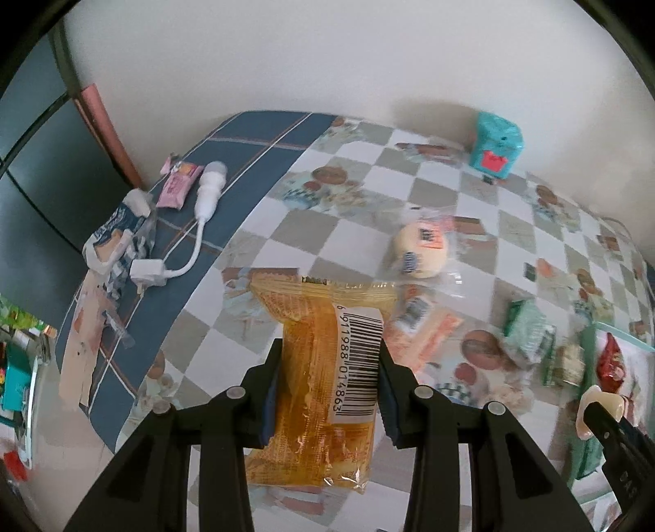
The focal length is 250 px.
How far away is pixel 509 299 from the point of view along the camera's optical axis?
0.761ft

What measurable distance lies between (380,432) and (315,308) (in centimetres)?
15.5

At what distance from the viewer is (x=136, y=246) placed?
260 mm

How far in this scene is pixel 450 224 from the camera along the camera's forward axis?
0.780 ft

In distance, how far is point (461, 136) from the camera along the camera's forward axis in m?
0.363

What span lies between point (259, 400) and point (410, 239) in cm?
20.2

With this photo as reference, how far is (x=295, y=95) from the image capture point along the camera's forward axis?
437 mm

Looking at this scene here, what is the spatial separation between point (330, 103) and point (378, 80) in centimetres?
11.9

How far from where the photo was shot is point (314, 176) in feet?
1.130

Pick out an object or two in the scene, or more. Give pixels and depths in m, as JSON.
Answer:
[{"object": "orange snack packet", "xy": [324, 368], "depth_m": 0.089}, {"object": "checkered tablecloth", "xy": [360, 229], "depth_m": 0.291}, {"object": "pink sachet", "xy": [178, 188], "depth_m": 0.332}]

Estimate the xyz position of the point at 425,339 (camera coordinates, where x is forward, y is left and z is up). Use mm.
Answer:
(195, -82, -49)

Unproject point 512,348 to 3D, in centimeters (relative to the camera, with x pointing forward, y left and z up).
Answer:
(18.8, -18.0, -6.4)

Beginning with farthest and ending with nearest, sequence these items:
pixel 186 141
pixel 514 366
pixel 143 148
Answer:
pixel 143 148 > pixel 186 141 > pixel 514 366

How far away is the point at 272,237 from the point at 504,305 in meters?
0.283

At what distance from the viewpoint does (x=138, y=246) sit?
0.266 metres

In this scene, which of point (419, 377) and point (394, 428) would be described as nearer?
point (394, 428)

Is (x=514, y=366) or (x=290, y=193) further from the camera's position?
(x=290, y=193)

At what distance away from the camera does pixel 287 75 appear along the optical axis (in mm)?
396
